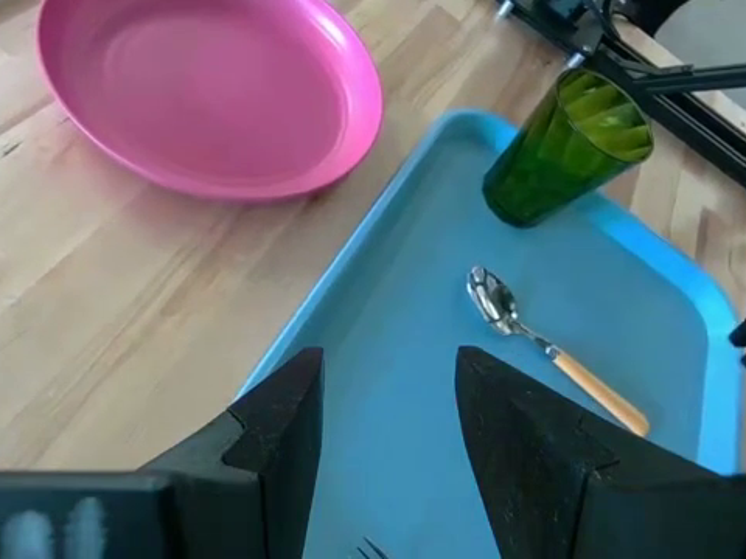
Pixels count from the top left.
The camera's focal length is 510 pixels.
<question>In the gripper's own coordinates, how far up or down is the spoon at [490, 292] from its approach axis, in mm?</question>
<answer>Move the gripper 86 mm down.</answer>
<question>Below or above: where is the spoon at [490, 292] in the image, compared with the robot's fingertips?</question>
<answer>In the image, the spoon at [490, 292] is above the robot's fingertips.</answer>
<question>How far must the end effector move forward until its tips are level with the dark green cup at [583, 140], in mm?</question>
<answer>278 mm in the pointing direction.</answer>
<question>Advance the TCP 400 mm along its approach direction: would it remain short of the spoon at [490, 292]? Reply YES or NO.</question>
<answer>NO</answer>
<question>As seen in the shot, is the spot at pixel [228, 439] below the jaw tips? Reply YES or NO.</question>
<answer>YES.</answer>
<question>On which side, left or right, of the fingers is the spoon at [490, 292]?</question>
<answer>Right for the spoon at [490, 292].</answer>
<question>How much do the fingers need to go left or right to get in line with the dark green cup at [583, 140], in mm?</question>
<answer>Roughly 156 mm right.</answer>
